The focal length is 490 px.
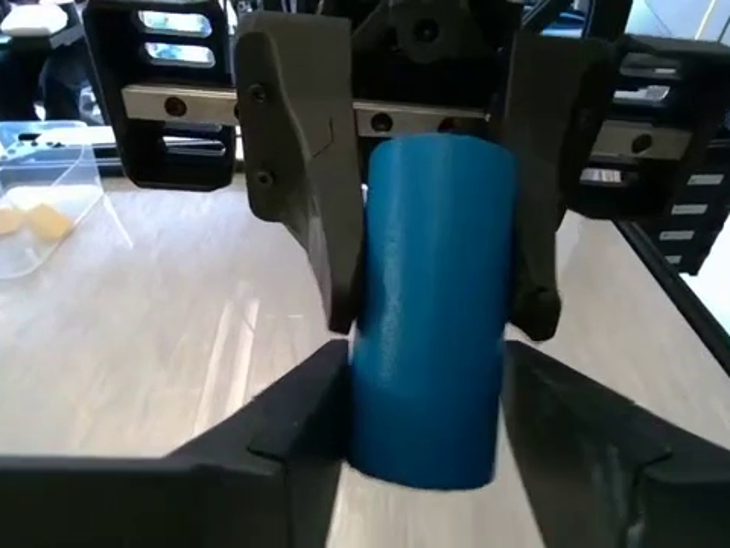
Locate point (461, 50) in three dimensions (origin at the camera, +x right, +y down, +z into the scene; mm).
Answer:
(29, -66, 146)

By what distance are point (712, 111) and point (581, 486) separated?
0.133 m

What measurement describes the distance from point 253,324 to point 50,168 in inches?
15.68

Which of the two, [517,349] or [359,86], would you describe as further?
[359,86]

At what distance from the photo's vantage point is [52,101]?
76.23 inches

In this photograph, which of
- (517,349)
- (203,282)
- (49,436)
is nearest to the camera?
(517,349)

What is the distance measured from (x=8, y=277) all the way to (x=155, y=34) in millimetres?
442

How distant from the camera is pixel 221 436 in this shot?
0.065 m

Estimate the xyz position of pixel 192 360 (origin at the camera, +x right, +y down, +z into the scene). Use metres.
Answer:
(-0.135, 0.067, 0.384)

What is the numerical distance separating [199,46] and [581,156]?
0.115m

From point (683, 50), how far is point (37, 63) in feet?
7.445

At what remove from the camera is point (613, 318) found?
40.7cm

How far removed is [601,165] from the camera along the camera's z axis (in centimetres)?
16.7

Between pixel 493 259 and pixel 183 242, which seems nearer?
pixel 493 259

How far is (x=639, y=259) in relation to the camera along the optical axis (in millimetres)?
469

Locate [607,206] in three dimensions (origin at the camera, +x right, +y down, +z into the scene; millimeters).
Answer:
(84, -23, 170)

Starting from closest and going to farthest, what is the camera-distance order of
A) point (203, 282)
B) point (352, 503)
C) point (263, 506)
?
point (263, 506) < point (352, 503) < point (203, 282)

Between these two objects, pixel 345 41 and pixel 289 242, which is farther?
pixel 289 242

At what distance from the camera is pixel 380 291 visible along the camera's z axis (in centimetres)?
9.0

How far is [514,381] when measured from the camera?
91 mm

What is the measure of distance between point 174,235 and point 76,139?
0.239m

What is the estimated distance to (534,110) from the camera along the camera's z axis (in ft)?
0.406

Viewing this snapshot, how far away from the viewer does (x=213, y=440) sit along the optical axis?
0.063 metres
